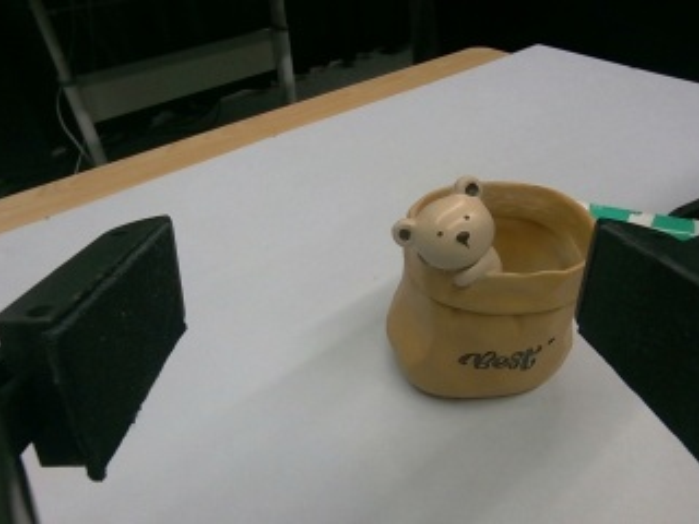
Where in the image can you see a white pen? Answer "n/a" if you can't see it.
n/a
Where in the image can you see the bear pot? Answer "n/a" if you can't see it.
(483, 289)
